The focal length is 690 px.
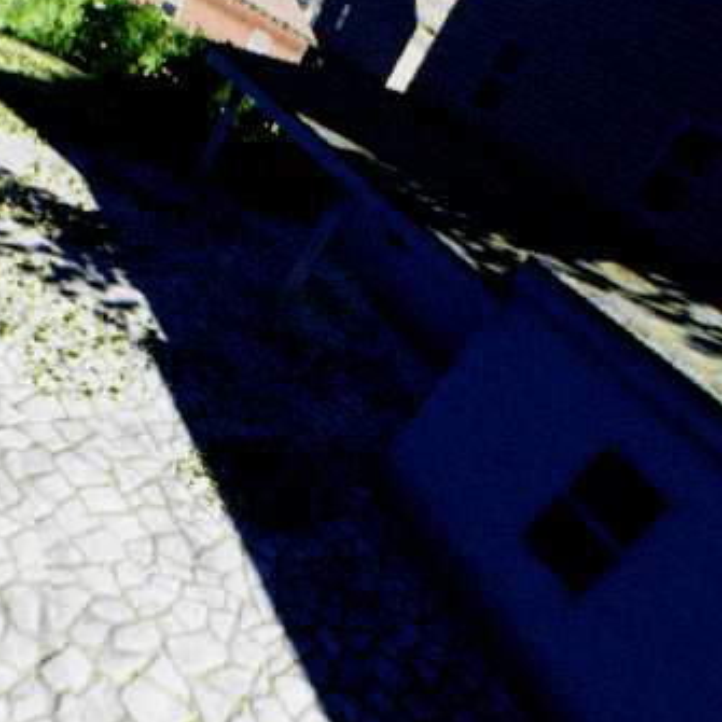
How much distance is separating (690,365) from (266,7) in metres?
34.7

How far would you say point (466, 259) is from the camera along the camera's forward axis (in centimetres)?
896

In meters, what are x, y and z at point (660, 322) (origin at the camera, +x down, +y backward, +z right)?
(-0.37, -7.95, 3.15)

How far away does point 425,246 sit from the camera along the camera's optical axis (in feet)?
31.5

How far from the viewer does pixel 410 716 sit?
6.08 meters

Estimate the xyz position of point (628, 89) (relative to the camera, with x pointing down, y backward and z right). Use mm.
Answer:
(-4861, -13783, 4736)

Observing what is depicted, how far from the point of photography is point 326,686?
5.80 meters

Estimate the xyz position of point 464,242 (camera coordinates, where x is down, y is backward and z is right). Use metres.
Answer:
(-1.52, -9.54, 1.29)

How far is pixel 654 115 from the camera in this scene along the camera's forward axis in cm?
1332

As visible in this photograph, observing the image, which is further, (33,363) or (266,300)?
(266,300)

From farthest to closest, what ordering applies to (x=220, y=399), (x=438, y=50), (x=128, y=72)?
(x=128, y=72) > (x=438, y=50) > (x=220, y=399)

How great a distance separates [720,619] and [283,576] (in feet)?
12.9

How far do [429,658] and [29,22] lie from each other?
63.5ft

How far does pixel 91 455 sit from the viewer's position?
655 cm

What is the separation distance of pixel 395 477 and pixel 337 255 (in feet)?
33.0

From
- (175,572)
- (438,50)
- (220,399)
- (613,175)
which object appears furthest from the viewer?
(438,50)

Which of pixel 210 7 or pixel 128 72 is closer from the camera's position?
pixel 128 72

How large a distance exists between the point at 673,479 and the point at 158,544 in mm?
4871

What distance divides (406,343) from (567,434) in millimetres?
7726

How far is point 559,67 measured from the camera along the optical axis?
1496cm

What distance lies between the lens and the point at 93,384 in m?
7.58

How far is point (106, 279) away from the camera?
995cm

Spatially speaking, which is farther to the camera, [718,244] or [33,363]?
[718,244]
